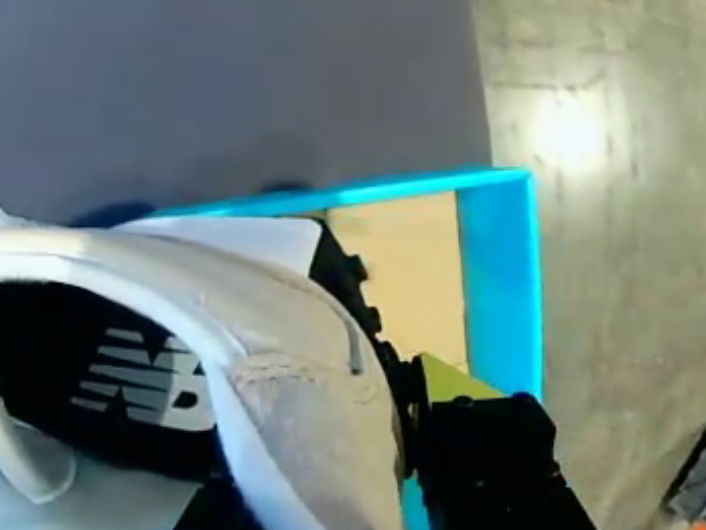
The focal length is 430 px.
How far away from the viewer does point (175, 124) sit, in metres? 0.363 m
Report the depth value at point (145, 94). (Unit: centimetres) 35.0 cm
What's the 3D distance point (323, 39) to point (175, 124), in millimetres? 164 mm
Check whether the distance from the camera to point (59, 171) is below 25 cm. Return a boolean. false
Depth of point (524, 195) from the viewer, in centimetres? 29.2 cm
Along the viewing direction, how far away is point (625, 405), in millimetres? 1656 mm
